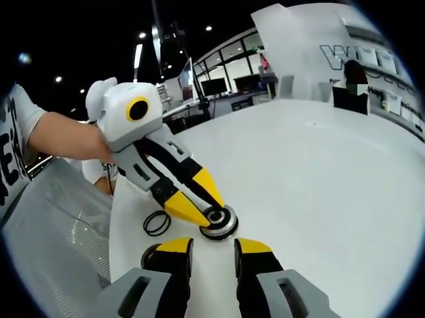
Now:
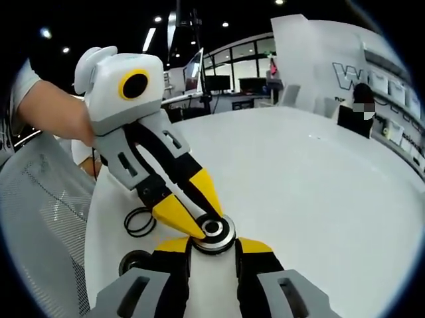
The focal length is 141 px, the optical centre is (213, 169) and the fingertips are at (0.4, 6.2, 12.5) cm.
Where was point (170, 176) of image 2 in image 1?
[177, 177]
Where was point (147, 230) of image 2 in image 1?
[163, 228]
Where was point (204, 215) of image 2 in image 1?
[209, 208]
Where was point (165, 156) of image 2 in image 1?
[171, 162]
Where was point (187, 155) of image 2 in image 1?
[189, 159]
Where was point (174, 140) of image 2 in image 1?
[178, 148]
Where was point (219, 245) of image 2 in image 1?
[223, 230]
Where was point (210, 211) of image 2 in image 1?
[213, 203]
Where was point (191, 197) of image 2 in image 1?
[196, 192]
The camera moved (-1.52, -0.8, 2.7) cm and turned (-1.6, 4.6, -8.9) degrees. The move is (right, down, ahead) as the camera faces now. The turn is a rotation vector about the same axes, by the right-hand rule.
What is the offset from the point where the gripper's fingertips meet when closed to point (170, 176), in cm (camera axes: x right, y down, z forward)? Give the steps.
In image 1: (177, 177)
Lens distortion: small
Without the rotation = (177, 177) rotated by (1.6, -4.6, 8.9) degrees = (164, 167)
Disparity in y = 167 − 176 = -9 px, too small to triangulate
Depth by eye ≈ 14.1 cm
Right of the camera ≈ -4.5 cm
Down from the camera ≈ 0.7 cm
Offset = (right, down, depth) − fingertips = (-4.5, 0.7, 14.1) − (0.4, 6.2, 12.5) = (-4.9, -5.5, 1.6) cm
Is that point where the fingertips would close? no
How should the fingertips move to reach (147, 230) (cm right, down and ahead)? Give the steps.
In image 1: (163, 228)
Lens distortion: too large to triangulate
Depth by eye ≈ 14.2 cm
Right of the camera ≈ -7.9 cm
Down from the camera ≈ 7.2 cm
Offset = (right, down, depth) − fingertips = (-7.9, 7.2, 14.2) − (0.4, 6.2, 12.5) = (-8.3, 1.0, 1.7) cm
Is that point where the fingertips would close? no
